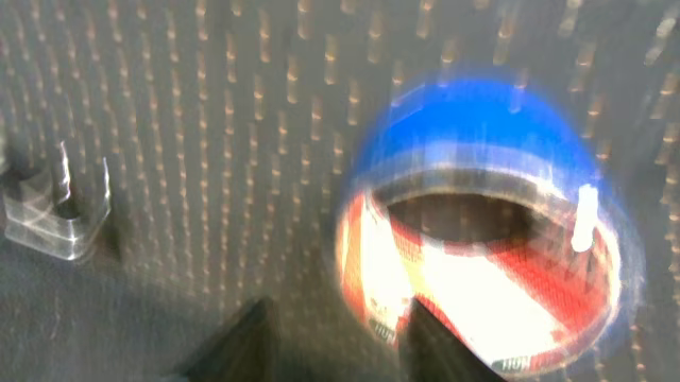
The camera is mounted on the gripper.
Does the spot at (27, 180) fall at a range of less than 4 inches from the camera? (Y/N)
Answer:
N
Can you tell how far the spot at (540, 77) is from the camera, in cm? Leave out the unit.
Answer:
12.1
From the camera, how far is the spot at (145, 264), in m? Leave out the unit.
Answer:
0.263
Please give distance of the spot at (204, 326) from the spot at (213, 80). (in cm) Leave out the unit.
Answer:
20.5
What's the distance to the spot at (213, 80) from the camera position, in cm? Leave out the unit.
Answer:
14.9
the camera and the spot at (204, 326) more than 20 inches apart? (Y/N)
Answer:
N
